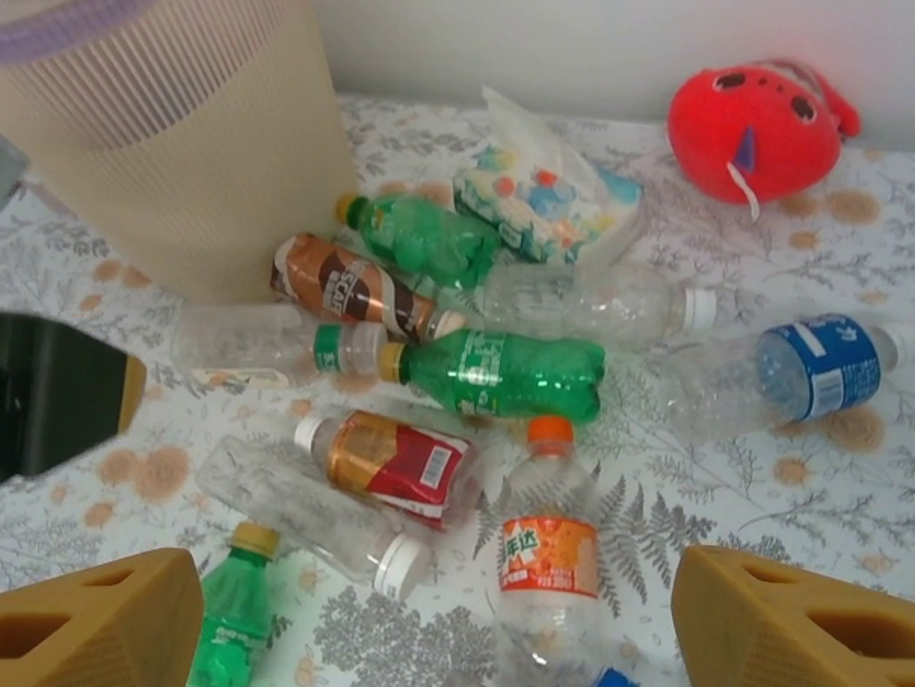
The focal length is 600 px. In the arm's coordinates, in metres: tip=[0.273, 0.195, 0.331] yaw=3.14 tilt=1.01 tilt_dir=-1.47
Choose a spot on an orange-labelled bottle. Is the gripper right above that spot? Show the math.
Orange-labelled bottle: at (548, 551)
Going straight down, the gripper lands at: (524, 681)
Gap right in the picture ≈ 0.022 m
Gap up in the picture ≈ 0.063 m
Picture right, in the arm's axes = (cos(yaw), sin(yaw)) = (cos(3.14), sin(3.14)) = (-1.000, 0.002)
Picture up, in the arm's axes = (-sin(yaw), cos(yaw)) = (-0.002, -1.000)
Move = gap right × picture right + gap up × picture up = 0.022 × (-1.000, 0.002) + 0.063 × (-0.002, -1.000) = (-0.022, -0.063) m
Goal = tip + move = (0.273, 0.195) + (-0.022, -0.063) = (0.251, 0.132) m
Length of the move = √((-0.022)² + (-0.063)²) = 0.067 m
Lined up (within 0.02 m)? 0.067 ≥ 0.02, so no
